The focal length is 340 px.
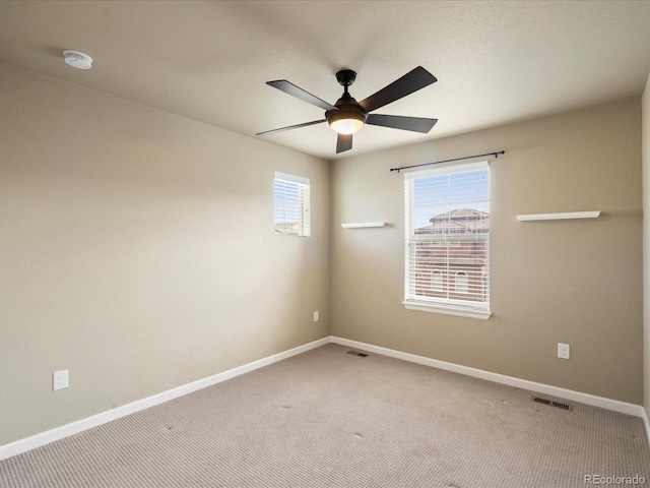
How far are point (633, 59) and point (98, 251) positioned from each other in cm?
398

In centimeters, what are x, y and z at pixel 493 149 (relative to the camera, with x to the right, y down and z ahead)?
(172, -96, 351)

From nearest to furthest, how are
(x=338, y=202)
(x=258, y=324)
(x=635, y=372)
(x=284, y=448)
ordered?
(x=284, y=448) → (x=635, y=372) → (x=258, y=324) → (x=338, y=202)

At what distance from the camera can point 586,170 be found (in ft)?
9.79

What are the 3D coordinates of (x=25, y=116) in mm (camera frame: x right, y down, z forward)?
(-2044, -871, 2340)

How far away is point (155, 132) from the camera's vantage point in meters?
3.01

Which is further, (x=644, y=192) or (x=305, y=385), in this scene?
(x=305, y=385)

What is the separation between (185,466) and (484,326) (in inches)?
116

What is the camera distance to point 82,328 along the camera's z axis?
8.52ft

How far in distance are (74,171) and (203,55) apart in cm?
134

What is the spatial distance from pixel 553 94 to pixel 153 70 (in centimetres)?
300

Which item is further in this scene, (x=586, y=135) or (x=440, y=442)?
(x=586, y=135)

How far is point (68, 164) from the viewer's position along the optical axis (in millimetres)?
2529

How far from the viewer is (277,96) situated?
8.99 feet

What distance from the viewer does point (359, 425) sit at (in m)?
2.65

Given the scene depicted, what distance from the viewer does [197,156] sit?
333cm

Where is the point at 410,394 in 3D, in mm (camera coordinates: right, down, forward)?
(799, 1404, 3188)

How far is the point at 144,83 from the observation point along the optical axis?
2555mm

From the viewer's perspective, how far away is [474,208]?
3.65 metres

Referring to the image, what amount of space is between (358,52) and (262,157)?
2.05m

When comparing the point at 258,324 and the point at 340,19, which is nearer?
the point at 340,19

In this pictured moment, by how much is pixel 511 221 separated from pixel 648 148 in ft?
3.77

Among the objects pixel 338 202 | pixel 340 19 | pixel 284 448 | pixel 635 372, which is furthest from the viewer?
pixel 338 202
